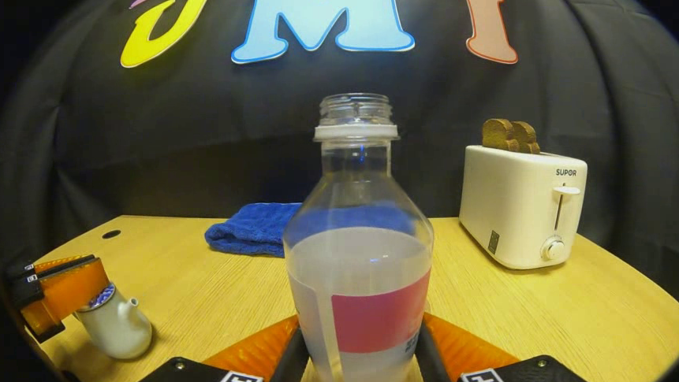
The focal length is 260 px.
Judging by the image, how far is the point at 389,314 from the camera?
7.5 centimetres

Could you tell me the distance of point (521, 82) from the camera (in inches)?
15.58

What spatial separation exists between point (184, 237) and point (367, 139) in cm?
46.1

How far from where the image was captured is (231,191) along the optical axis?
0.485m

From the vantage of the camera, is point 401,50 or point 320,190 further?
point 401,50

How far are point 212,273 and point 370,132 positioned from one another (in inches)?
12.12

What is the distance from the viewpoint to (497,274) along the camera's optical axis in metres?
0.247

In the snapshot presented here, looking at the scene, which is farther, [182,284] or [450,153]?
[450,153]

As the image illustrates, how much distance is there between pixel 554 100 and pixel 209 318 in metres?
0.775

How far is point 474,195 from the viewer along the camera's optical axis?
0.353 metres

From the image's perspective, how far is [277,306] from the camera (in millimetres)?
222

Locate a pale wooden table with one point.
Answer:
(562, 320)

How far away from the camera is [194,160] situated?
0.466 meters

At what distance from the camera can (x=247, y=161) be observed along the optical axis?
0.462 meters

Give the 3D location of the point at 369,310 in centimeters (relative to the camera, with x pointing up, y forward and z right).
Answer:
(-4.4, 7.3, 0.9)

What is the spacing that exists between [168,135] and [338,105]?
21.31 inches

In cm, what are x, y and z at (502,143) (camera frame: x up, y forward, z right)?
(7.9, 28.7, 22.2)

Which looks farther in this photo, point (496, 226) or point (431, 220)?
point (431, 220)
